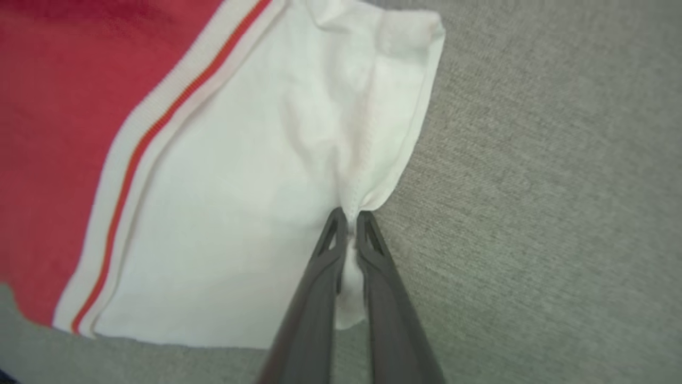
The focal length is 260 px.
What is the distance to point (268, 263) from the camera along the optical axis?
95 millimetres

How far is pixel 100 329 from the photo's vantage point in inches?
3.98

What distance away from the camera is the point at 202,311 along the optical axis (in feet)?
0.317

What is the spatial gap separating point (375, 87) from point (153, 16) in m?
0.084

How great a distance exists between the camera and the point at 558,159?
0.090m

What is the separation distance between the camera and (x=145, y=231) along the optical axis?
97 millimetres

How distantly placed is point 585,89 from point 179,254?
0.159 m

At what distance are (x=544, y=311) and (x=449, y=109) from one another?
0.080 meters

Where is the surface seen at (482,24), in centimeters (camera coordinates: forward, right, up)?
(9.0, 5.1, 5.9)

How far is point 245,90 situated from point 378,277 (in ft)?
0.256

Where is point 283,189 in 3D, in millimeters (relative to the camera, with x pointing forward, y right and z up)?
(94, -20, 0)

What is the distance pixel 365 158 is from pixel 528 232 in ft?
0.209

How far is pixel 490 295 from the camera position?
0.092 metres

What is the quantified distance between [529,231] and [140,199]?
5.60 inches

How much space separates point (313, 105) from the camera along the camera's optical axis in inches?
3.60

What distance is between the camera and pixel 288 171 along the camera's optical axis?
0.309 feet

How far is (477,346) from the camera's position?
93 mm

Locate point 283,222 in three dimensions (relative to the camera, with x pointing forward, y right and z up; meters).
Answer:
(0.094, -0.020, -0.011)
